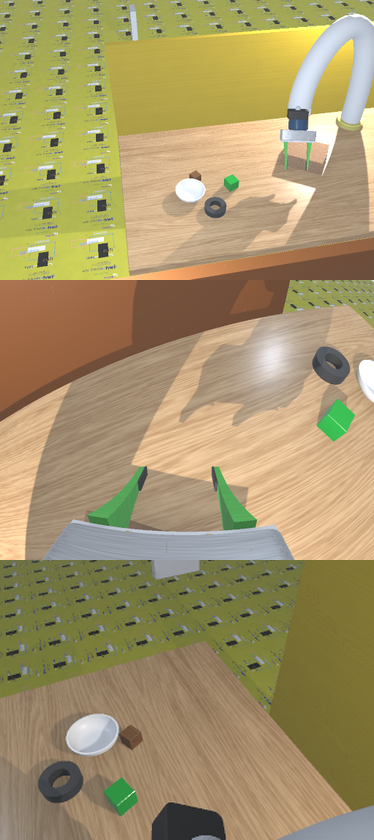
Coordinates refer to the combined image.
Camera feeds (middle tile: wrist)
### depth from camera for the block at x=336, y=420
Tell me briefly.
Close to 17.9cm.

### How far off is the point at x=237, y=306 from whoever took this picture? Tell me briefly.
54.6cm from the camera.

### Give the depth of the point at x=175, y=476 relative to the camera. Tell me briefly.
Looks like 21.0cm.

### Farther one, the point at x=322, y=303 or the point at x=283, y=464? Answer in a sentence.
The point at x=322, y=303 is further away.

